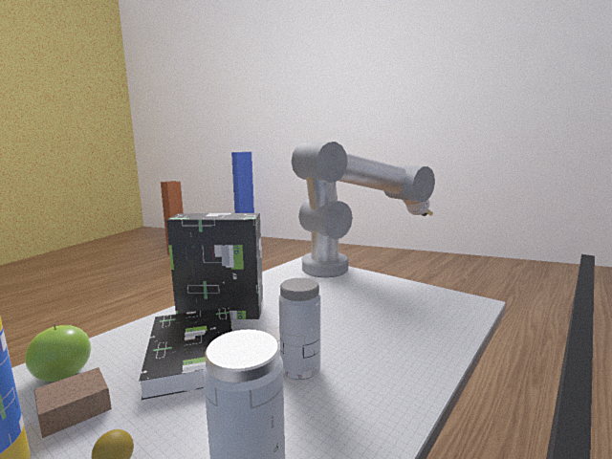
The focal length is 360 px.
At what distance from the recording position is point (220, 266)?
0.684 meters

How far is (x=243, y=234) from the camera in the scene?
67.0cm

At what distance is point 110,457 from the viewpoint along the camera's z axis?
14.25 inches

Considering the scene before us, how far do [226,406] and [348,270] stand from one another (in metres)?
0.690

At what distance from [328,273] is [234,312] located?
299mm

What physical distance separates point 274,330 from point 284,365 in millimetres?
143

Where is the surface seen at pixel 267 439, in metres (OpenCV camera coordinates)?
(-0.037, 0.199, 0.340)

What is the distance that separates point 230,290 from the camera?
695mm

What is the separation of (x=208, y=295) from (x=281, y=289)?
0.827 feet

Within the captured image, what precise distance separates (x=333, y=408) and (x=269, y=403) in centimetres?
16.6

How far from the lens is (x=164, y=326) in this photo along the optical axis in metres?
0.622

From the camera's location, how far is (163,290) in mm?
2404

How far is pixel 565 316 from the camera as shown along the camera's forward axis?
198.6cm

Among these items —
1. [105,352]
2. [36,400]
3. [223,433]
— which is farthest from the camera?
[105,352]

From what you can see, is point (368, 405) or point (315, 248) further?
point (315, 248)

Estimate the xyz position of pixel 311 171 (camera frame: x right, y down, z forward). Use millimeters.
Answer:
(13, -140, 869)

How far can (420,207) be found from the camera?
109.4 cm

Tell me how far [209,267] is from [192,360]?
0.203 metres

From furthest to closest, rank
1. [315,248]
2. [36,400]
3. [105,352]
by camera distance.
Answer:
1. [315,248]
2. [105,352]
3. [36,400]

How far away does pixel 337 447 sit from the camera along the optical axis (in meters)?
0.407

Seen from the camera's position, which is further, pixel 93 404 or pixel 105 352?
pixel 105 352

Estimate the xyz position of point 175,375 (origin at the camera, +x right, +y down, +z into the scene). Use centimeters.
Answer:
(-17.9, 20.0, 49.3)

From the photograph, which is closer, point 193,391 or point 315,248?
point 193,391
